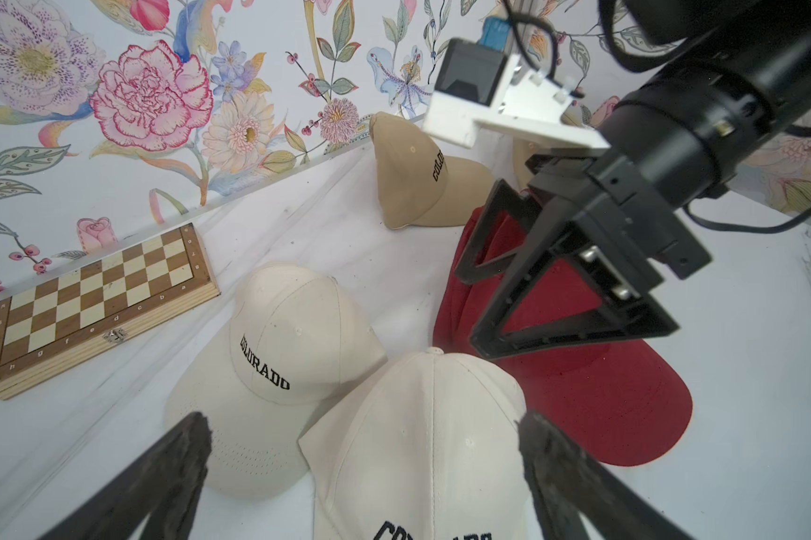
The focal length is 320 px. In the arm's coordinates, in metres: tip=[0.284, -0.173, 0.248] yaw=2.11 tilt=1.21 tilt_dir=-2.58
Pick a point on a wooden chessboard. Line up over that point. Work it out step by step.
Wooden chessboard: pixel (58, 323)
Where the gripper would land: (376, 504)
Error right in the picture ~ -0.364 m
Error up in the picture ~ 0.161 m
Picture right, in the arm's axes = (cos(yaw), sin(yaw)) = (cos(2.11), sin(2.11)) = (-0.513, 0.858)
Picture up, in the arm's axes = (-sin(yaw), cos(yaw)) = (-0.858, -0.513)
Move = error right * picture right + error up * picture up = -0.364 * (-0.513, 0.858) + 0.161 * (-0.858, -0.513) = (0.049, -0.395) m
Goal = tip + move = (0.284, -0.173) + (0.049, -0.395) = (0.333, -0.568) m
Length of the move = sqrt(0.049**2 + (-0.395)**2) = 0.398 m
Already lined up (within 0.02 m)? 0.398 >= 0.02, so no
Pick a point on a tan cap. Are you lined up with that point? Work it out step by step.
Tan cap: pixel (431, 186)
Where the gripper would land: (376, 504)
Error right in the picture ~ 0.089 m
Error up in the picture ~ 0.356 m
Picture right, in the arm's axes = (cos(yaw), sin(yaw)) = (cos(2.11), sin(2.11)) = (-0.513, 0.858)
Picture up, in the arm's axes = (-sin(yaw), cos(yaw)) = (-0.858, -0.513)
Move = error right * picture right + error up * picture up = 0.089 * (-0.513, 0.858) + 0.356 * (-0.858, -0.513) = (-0.351, -0.106) m
Goal = tip + move = (0.284, -0.173) + (-0.351, -0.106) = (-0.067, -0.279) m
Length of the move = sqrt((-0.351)**2 + (-0.106)**2) = 0.367 m
Lined up (within 0.02 m)? 0.367 >= 0.02, so no
